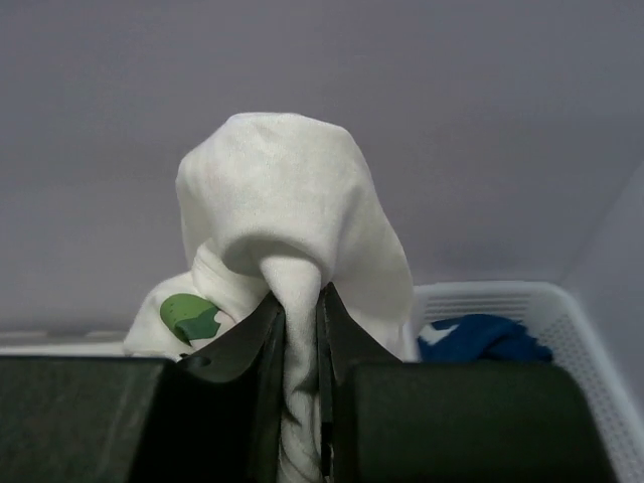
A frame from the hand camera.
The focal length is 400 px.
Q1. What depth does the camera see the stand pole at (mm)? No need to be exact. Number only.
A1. not in frame

Q2. Depth to the point at (x=59, y=173), please. Report lengths in mm. No need to be exact. Number only.
A2. 455

Q3. At which pixel can you see the basket, and how far away, in mm?
A3. (x=594, y=342), 536 millimetres

Q4. What is the depth value of the royal-blue t-shirt (mm)? No need to be exact. Number only.
A4. 540

Q5. How far does the point at (x=219, y=37) sit from the point at (x=339, y=282) (mm)? No need to be exact. Number only.
A5. 302

